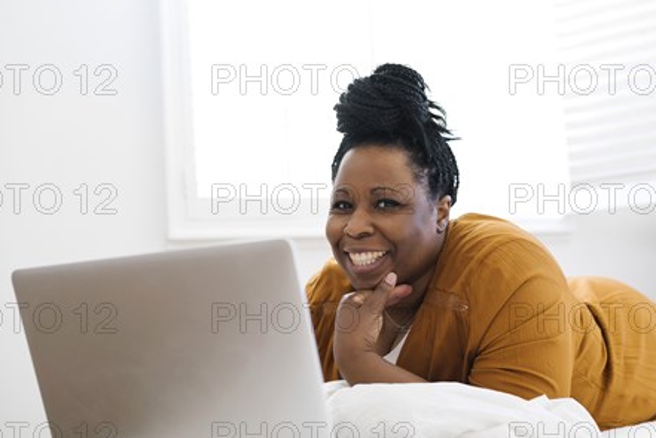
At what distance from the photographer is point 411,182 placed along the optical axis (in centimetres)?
146

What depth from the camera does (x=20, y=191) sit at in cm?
231

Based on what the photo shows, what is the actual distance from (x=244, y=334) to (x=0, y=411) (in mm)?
1628

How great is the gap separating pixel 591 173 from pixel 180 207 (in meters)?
1.20

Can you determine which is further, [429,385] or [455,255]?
[455,255]

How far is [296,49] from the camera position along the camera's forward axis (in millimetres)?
2619

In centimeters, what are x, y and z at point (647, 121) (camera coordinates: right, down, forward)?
(94, -29, 270)

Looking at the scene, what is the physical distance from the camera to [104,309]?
88 cm

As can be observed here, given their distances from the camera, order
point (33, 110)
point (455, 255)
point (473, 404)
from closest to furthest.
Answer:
point (473, 404) → point (455, 255) → point (33, 110)

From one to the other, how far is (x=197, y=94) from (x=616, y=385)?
1.45 m

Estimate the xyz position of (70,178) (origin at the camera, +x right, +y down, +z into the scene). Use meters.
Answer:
(-0.65, -0.10, 2.35)

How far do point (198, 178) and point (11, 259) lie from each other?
1.68ft

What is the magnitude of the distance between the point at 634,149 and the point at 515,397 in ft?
5.81

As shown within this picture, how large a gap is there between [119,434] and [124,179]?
1535mm

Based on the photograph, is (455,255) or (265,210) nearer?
(455,255)

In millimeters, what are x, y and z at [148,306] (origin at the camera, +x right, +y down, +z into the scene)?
(-165, 80, 851)

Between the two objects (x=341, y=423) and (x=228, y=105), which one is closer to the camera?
(x=341, y=423)

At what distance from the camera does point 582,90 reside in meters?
2.74

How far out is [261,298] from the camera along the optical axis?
80 centimetres

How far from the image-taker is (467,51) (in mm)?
2764

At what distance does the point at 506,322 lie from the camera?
4.23ft

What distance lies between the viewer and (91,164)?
93.8 inches

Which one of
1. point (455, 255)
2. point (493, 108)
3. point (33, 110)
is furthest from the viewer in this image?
point (493, 108)
